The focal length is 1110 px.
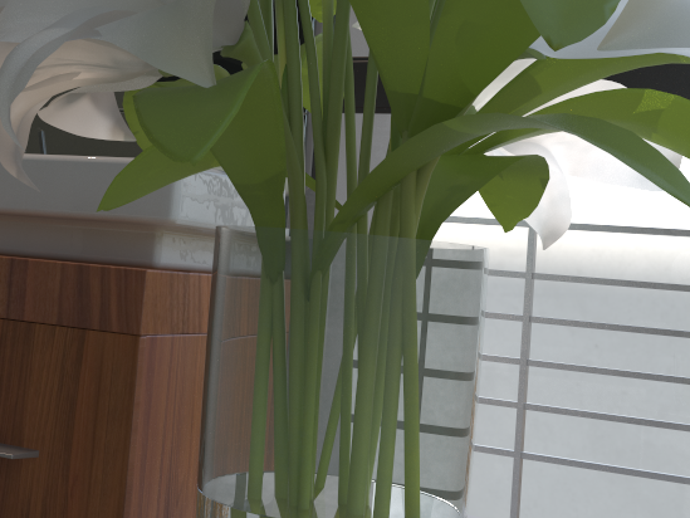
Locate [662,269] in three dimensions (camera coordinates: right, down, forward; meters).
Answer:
(1.09, 0.03, 3.98)

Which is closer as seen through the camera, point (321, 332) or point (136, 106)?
point (136, 106)

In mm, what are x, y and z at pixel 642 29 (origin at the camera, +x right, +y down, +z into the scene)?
(103, -80, 394)

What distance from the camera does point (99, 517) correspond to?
1404 mm

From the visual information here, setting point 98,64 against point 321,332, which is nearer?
point 321,332

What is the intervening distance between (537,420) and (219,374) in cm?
341

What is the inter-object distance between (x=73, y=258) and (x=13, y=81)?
112cm

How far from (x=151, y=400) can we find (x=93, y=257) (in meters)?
0.24

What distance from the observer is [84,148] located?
6.53 ft

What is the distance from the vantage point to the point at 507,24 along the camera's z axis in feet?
1.53

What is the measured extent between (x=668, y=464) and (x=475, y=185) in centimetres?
341

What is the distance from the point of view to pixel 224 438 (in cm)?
54

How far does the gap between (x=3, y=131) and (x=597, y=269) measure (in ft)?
11.5

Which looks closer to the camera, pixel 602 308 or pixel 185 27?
pixel 185 27

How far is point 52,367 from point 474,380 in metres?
0.99

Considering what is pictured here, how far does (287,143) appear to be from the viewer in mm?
560

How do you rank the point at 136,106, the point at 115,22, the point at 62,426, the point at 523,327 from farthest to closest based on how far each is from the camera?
the point at 523,327
the point at 62,426
the point at 115,22
the point at 136,106

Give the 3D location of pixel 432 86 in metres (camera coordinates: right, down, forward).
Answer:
(0.04, -0.08, 0.51)

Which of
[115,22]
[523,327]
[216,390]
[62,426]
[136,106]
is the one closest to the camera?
[136,106]

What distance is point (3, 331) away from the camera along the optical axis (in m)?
1.47

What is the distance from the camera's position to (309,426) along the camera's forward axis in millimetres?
513

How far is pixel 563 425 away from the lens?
3948 millimetres

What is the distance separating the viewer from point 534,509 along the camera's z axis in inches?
153
